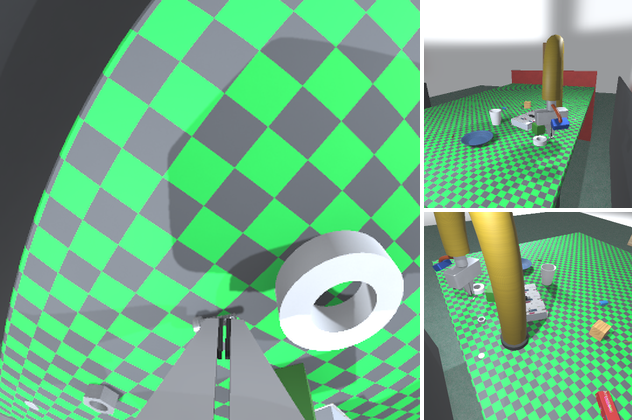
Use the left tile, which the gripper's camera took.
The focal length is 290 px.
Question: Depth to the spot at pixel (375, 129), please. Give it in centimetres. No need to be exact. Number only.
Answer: 10

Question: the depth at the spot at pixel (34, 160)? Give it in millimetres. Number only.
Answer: 587

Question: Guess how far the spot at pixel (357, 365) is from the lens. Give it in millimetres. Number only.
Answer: 162

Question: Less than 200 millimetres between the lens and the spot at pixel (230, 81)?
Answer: Yes

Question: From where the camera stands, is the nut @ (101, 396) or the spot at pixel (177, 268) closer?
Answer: spot at pixel (177, 268)

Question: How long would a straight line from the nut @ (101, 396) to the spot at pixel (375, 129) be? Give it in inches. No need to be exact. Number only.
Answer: 10

